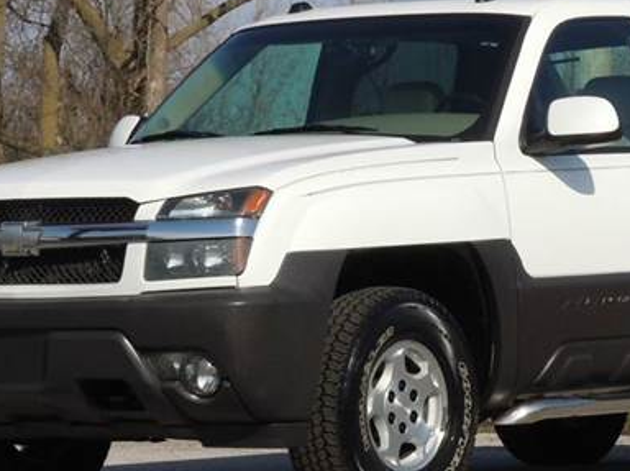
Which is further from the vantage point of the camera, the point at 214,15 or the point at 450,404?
the point at 214,15

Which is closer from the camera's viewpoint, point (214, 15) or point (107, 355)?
point (107, 355)

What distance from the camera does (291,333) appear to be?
9328 mm

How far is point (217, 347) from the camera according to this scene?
363 inches

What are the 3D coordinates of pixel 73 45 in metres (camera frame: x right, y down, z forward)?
(-3.28, -2.59, 36.86)

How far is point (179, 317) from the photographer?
9.24m

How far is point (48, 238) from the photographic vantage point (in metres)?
9.54

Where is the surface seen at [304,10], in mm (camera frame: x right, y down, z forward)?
(-46, -963, 11582)

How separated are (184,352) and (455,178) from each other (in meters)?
1.27

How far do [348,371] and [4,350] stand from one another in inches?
48.4

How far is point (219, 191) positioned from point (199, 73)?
208cm

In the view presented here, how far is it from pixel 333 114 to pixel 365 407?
5.09ft

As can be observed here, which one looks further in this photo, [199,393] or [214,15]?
[214,15]

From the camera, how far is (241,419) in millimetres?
9334

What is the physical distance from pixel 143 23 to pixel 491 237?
667 inches

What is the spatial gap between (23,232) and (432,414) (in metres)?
1.61

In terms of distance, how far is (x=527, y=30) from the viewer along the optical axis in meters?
10.6

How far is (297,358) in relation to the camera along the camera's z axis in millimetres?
9336

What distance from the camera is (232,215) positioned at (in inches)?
365

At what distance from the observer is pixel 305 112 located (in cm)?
1071

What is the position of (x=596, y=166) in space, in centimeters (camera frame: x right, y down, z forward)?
(109, -27, 1047)
